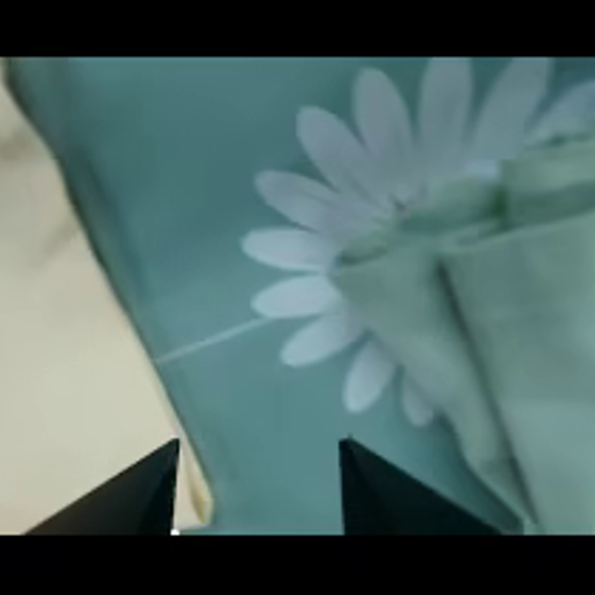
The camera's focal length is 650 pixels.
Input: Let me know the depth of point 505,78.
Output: 0.20 m
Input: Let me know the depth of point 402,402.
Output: 0.25 m
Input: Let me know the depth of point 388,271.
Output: 0.23 m
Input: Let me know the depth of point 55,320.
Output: 0.26 m
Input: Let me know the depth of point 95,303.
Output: 0.25 m
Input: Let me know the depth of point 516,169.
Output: 0.21 m
